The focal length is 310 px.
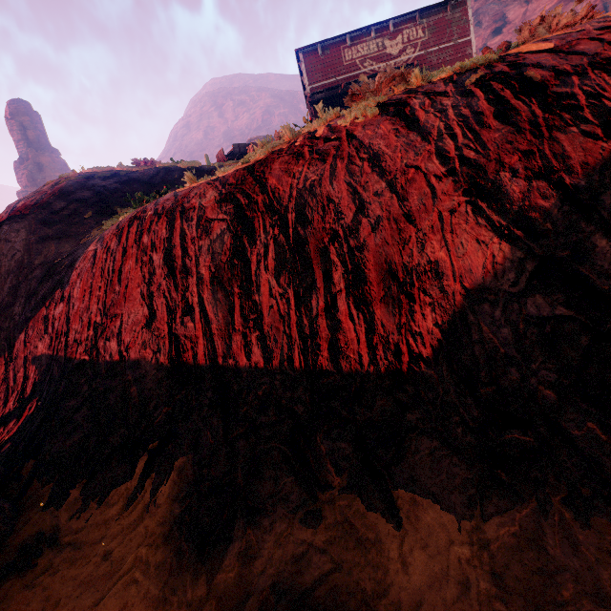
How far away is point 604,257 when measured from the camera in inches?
124

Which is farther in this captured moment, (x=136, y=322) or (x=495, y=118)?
(x=136, y=322)

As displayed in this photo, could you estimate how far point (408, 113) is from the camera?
484cm

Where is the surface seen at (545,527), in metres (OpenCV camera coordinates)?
(1.86, 1.72, 2.37)

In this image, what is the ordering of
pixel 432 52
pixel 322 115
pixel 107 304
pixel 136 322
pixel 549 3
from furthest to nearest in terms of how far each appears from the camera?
pixel 549 3
pixel 432 52
pixel 322 115
pixel 107 304
pixel 136 322

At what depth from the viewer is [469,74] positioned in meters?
5.03

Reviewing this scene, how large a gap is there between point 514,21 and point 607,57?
54.2 m

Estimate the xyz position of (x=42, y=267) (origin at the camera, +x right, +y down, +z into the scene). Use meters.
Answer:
(-7.61, -1.09, 8.84)

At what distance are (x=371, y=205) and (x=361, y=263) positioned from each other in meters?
0.84

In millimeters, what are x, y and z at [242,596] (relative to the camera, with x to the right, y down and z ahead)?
(-530, 2464, 2590)

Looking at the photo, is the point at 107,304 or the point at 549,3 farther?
the point at 549,3

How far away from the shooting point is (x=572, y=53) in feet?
14.2

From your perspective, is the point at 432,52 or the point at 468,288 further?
the point at 432,52

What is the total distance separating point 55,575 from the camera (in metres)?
3.21

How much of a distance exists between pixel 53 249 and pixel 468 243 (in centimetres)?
1129

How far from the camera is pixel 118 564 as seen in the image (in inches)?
125

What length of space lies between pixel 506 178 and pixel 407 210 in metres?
1.20

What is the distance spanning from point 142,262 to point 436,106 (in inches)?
220

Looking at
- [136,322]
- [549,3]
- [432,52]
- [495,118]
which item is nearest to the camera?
[495,118]

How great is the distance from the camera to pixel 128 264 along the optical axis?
5824 millimetres

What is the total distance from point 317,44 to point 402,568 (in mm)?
24078

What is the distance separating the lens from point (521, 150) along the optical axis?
380cm

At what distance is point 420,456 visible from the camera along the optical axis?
10.3 ft
